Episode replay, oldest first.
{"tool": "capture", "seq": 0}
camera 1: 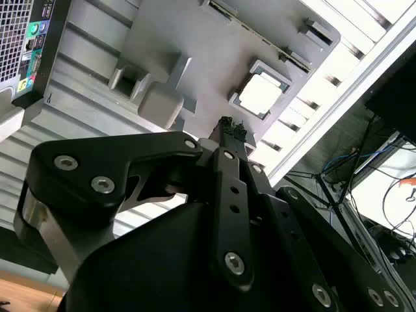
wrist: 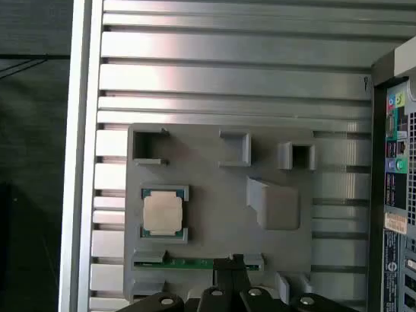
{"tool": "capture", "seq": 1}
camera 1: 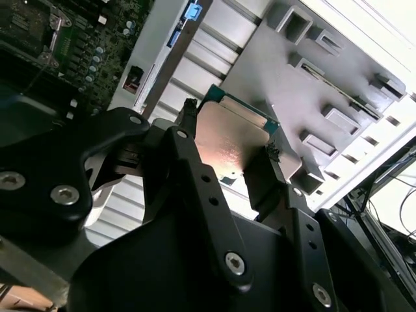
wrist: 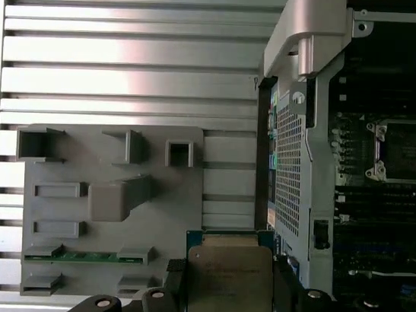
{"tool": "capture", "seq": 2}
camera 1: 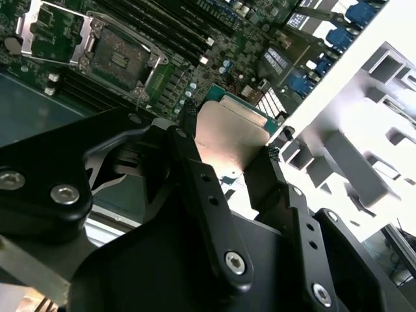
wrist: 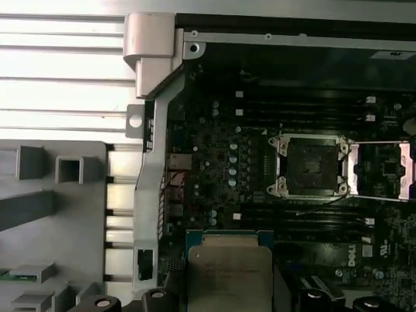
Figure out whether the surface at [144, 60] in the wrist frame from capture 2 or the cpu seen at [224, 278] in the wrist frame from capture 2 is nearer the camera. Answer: That's the cpu seen at [224, 278] in the wrist frame from capture 2.
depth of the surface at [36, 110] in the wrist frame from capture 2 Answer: That's 14.7 inches.
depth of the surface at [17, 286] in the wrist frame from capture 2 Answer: The surface at [17, 286] in the wrist frame from capture 2 sits about 14.2 inches away.
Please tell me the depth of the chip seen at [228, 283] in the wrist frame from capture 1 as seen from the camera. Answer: Looks like 5.9 inches.
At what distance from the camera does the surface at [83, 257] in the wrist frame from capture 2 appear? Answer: It's 14.3 inches away.
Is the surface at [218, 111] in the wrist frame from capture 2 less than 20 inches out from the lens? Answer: yes
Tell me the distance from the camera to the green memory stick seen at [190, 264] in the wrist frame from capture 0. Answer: The camera is 13.2 inches from the green memory stick seen at [190, 264] in the wrist frame from capture 0.
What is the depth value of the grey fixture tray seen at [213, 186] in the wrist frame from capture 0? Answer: That's 13.9 inches.
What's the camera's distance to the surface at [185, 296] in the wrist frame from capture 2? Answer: Looks like 5.9 inches.
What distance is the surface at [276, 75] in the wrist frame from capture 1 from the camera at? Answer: Its depth is about 12.3 inches.
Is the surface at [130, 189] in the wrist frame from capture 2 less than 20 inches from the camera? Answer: yes
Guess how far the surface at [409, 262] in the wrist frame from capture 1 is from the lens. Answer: Roughly 12.0 inches.
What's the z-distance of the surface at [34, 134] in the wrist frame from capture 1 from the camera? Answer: Estimated at 13.9 inches.
